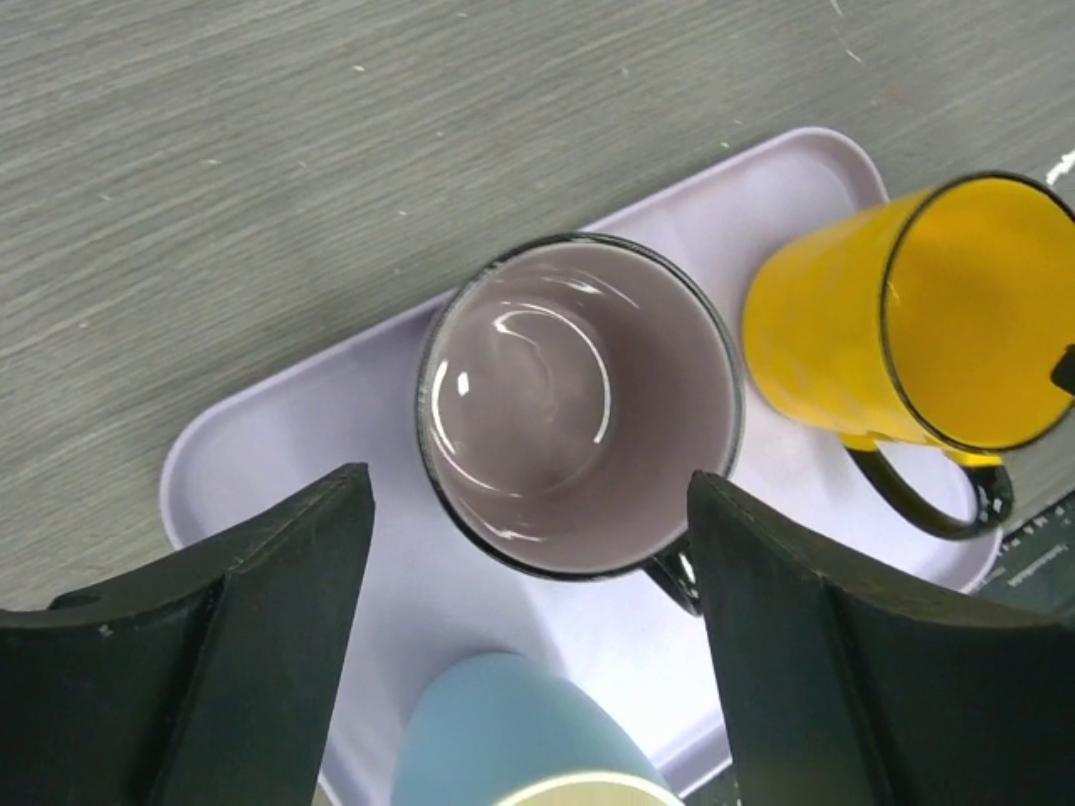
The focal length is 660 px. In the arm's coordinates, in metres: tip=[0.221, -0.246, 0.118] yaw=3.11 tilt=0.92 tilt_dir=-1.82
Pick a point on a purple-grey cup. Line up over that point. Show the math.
Purple-grey cup: pixel (580, 403)
Spot straight below the gripper: (461, 453)
Error right in the picture ≈ 0.044 m
Error up in the picture ≈ 0.018 m
Picture right, in the arm's axes = (cos(yaw), sin(yaw)) = (cos(3.11), sin(3.11)) = (-1.000, 0.032)
Picture up, in the arm's axes = (-sin(yaw), cos(yaw)) = (-0.032, -1.000)
Move = error right × picture right + error up × picture up = 0.044 × (-1.000, 0.032) + 0.018 × (-0.032, -1.000) = (-0.045, -0.017) m
New position = tip + move = (0.221, -0.246) + (-0.045, -0.017) = (0.176, -0.263) m
Distance to move = √((-0.045)² + (-0.017)²) = 0.048 m
Lined up already (within 0.02 m)? 0.048 ≥ 0.02, so no
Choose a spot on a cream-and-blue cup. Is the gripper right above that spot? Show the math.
Cream-and-blue cup: pixel (504, 739)
Spot straight below the gripper: (461, 453)
Error right in the picture ≈ 0.000 m
Error up in the picture ≈ -0.070 m
Picture right, in the arm's axes = (cos(yaw), sin(yaw)) = (cos(3.11), sin(3.11)) = (-1.000, 0.032)
Picture up, in the arm's axes = (-sin(yaw), cos(yaw)) = (-0.032, -1.000)
Move = error right × picture right + error up × picture up = 0.000 × (-1.000, 0.032) + (-0.070) × (-0.032, -1.000) = (0.002, 0.070) m
New position = tip + move = (0.221, -0.246) + (0.002, 0.070) = (0.223, -0.176) m
Distance to move = √(0.002² + 0.070²) = 0.070 m
Lined up (within 0.02 m)? 0.070 ≥ 0.02, so no
